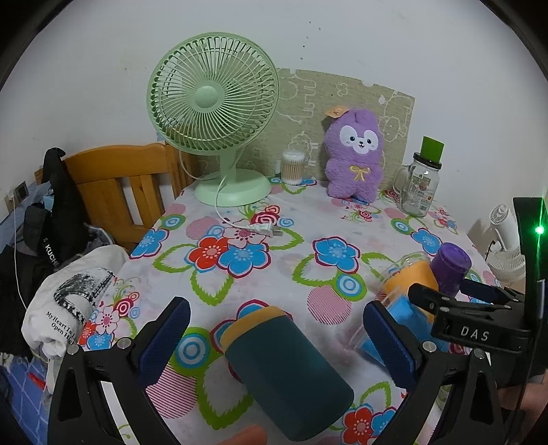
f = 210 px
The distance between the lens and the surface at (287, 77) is 385 millimeters.
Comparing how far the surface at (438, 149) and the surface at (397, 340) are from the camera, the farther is the surface at (438, 149).
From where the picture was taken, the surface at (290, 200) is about 435 millimeters away.
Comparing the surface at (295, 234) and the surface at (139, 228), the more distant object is the surface at (139, 228).
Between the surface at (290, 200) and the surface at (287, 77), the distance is 299 millimeters.
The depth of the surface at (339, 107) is 405 millimeters.
